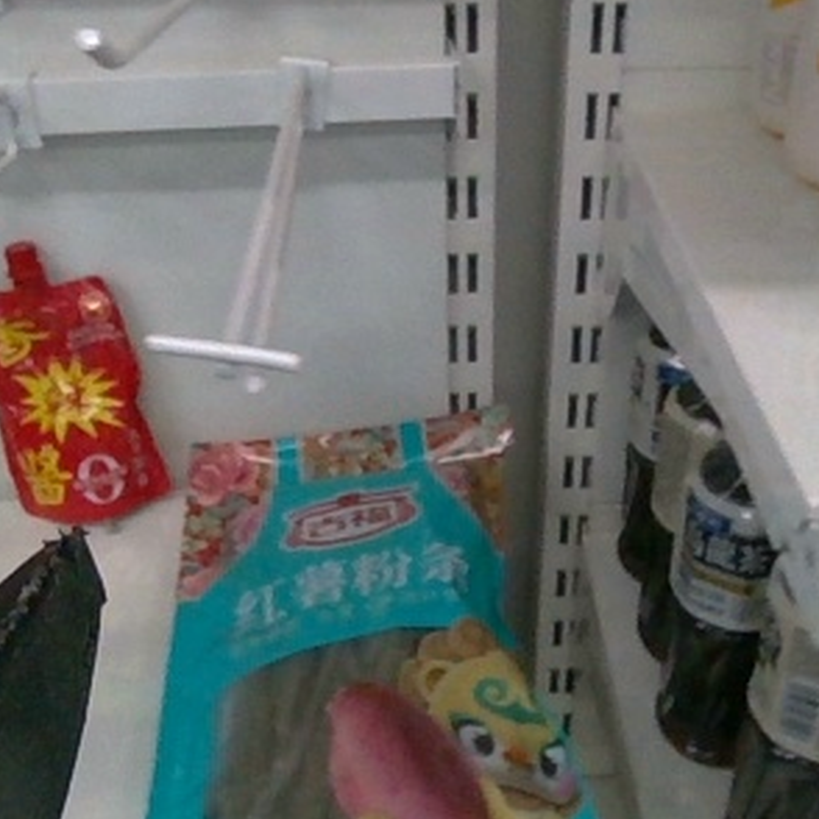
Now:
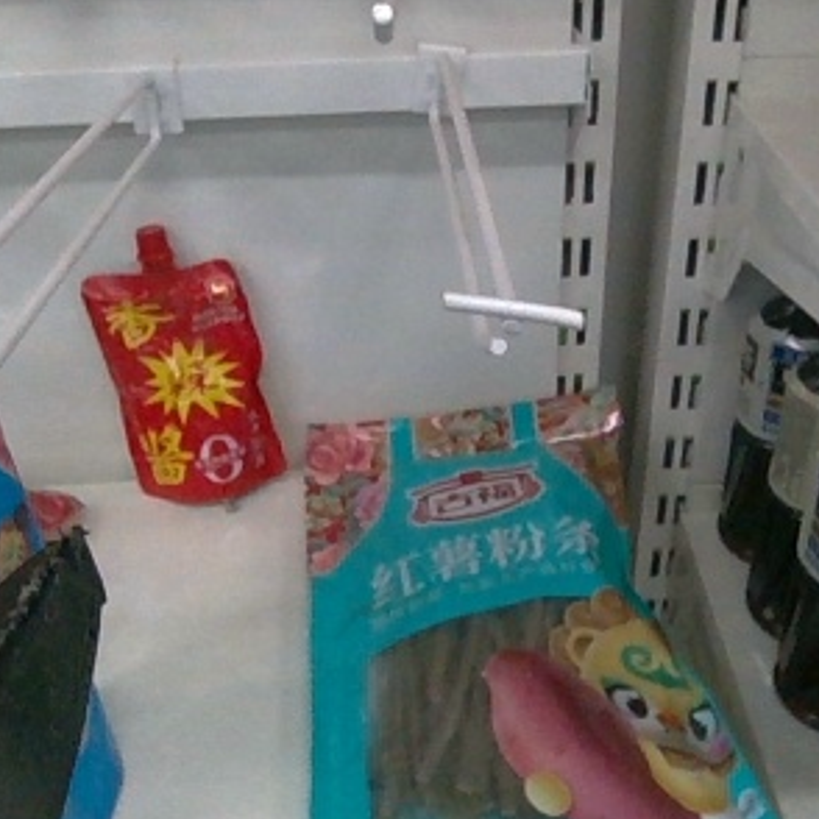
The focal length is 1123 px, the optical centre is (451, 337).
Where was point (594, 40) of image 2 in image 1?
[469, 52]
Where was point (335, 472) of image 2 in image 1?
[218, 492]
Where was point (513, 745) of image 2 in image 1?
[348, 785]
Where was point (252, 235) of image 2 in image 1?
[128, 250]
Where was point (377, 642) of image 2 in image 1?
[233, 671]
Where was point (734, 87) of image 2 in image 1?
[615, 100]
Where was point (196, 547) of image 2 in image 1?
hidden
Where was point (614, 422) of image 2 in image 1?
[505, 441]
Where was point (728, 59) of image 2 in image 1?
[608, 72]
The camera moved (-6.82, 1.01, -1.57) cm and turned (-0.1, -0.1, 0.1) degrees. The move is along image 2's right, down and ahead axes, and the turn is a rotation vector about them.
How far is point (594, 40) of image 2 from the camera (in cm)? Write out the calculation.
Match in image 1: (469, 52)
Lens distortion: small
Without the rotation = (469, 52) rotated by (0.1, 0.1, -0.1) degrees = (470, 50)
Parallax in x = 470 - 594 = -124 px
Pixels from centre = 470 - 451 = 19 px
Depth = (focal length * move right - pixels from centre * move ahead) / parallax = (1123 * (-6.82) - 19 * (-1.57)) / (-124) = (-7658.86 - (-29.83)) / (-124) = -7629.03 / (-124) = 61.5 cm
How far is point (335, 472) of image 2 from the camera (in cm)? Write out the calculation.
Match in image 1: (218, 492)
Lens distortion: small
Without the rotation = (218, 492) rotated by (0.1, 0.1, -0.1) degrees = (220, 490)
Parallax in x = 220 - 335 = -115 px
Pixels from centre = 220 - 451 = -231 px
Depth = (focal length * move right - pixels from centre * move ahead) / parallax = (1123 * (-6.82) - (-231) * (-1.57)) / (-115) = (-7658.86 - 362.67) / (-115) = -8021.53 / (-115) = 69.8 cm
